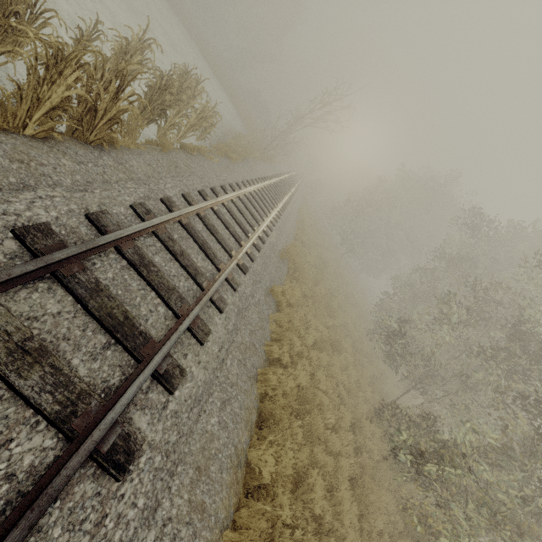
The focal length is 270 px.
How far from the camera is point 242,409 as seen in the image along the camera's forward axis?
4504 millimetres

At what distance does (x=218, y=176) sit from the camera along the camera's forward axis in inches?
389

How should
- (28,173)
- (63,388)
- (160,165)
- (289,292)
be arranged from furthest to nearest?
(289,292) → (160,165) → (28,173) → (63,388)

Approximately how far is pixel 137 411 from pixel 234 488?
1.91m

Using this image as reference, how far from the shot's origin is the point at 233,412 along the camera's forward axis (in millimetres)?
4254

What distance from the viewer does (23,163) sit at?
11.6 feet

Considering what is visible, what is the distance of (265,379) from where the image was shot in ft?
18.0

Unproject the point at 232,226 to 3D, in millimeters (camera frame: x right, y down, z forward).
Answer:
(-1136, -1311, 7988)

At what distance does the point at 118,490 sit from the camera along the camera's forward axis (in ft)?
7.84

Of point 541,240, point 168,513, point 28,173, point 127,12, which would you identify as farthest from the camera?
point 541,240

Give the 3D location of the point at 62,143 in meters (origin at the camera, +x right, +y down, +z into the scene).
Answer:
(-3.42, -2.09, 4.43)

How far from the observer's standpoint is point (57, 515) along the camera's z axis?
6.60ft

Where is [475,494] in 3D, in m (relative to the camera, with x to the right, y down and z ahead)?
(5.62, 6.13, 7.44)

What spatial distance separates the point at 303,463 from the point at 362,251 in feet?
93.0

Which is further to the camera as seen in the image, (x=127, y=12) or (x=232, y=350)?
(x=127, y=12)

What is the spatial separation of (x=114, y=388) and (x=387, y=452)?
10530 mm

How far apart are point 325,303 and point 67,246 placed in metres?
12.9

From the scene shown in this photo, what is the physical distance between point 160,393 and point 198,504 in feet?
4.21

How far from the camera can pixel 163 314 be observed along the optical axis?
3947 mm

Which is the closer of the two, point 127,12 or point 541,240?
point 127,12

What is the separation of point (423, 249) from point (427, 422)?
22.5 m

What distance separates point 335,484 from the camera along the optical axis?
6.01 metres
